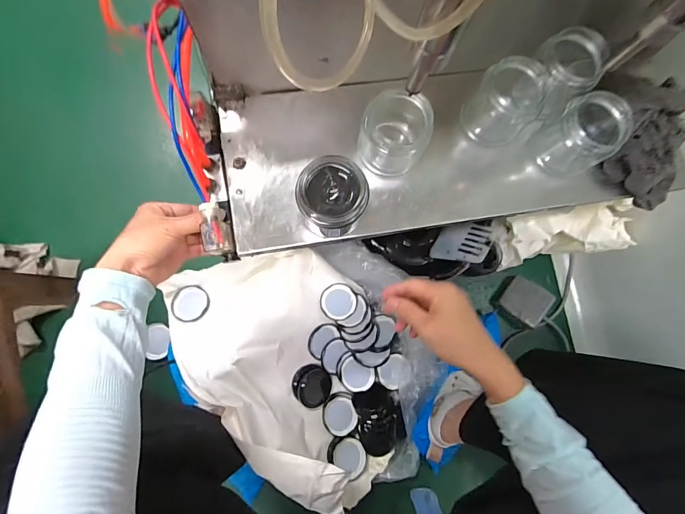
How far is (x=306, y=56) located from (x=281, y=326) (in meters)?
0.415

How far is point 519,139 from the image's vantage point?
41.5cm

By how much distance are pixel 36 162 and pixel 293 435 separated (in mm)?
671

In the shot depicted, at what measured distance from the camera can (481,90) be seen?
35.9cm

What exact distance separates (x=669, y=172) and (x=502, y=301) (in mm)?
349

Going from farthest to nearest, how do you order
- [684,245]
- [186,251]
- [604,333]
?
[604,333] → [684,245] → [186,251]

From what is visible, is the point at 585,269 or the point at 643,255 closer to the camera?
the point at 643,255

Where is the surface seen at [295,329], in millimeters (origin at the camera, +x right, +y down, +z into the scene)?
(-80, 125, 622)

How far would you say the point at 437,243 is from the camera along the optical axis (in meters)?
0.678

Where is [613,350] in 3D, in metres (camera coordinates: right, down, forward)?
(0.478, 0.165, 0.638)

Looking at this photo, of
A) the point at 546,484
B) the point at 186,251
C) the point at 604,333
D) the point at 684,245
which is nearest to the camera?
the point at 546,484

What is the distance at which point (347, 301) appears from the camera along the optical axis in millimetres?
645

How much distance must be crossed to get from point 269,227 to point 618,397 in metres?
0.432

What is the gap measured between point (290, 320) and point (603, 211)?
0.542 meters

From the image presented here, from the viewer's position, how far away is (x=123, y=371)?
0.285 m

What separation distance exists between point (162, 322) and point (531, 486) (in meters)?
0.602

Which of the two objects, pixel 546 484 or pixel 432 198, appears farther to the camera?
pixel 432 198

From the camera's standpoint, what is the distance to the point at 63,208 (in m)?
0.666

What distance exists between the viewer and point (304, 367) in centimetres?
62.5

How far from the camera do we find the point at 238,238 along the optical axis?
1.215 ft

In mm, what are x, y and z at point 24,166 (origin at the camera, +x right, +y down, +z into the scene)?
(-580, -165, 660)

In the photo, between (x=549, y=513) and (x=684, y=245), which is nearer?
(x=549, y=513)

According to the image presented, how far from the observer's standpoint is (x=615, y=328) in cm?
62.6
